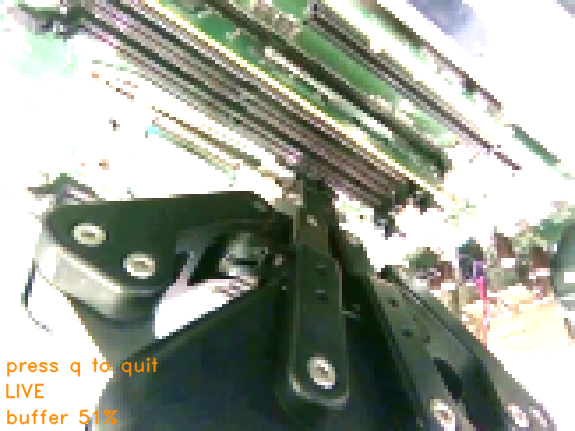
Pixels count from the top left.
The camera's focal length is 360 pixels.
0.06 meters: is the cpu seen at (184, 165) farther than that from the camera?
yes
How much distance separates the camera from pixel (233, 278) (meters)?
0.110 meters
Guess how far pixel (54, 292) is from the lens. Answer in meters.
0.069 meters
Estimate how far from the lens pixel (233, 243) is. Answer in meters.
0.108 meters
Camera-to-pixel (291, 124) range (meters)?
0.134 meters
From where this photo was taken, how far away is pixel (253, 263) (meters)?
0.113 meters
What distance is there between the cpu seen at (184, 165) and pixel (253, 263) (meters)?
0.064 meters
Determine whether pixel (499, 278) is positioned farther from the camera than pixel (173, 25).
yes
